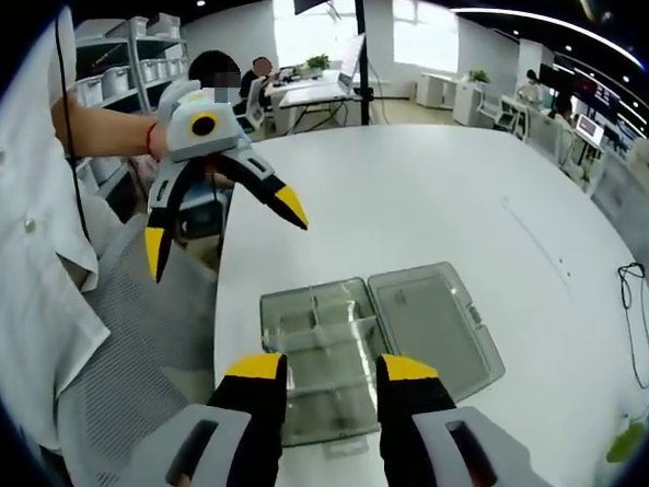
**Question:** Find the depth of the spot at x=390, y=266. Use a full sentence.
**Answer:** The spot at x=390, y=266 has a depth from the camera of 311 millimetres.

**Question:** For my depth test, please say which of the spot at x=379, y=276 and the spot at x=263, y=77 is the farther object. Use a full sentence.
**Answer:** Comparing the spot at x=379, y=276 with the spot at x=263, y=77, the object at greater depth is the spot at x=263, y=77.

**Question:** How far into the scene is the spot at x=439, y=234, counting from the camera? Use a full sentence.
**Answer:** The estimated depth of the spot at x=439, y=234 from the camera is 344 millimetres.

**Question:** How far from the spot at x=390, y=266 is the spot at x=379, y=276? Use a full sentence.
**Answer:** As the crow flies, the spot at x=379, y=276 to the spot at x=390, y=266 is 64 millimetres.

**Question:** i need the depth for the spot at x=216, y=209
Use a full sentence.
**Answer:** From the viewpoint of this photo, the spot at x=216, y=209 is 907 millimetres away.

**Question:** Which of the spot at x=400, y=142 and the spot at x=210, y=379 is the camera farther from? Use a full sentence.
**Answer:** Of the spot at x=400, y=142 and the spot at x=210, y=379, the more remote from the camera is the spot at x=400, y=142.

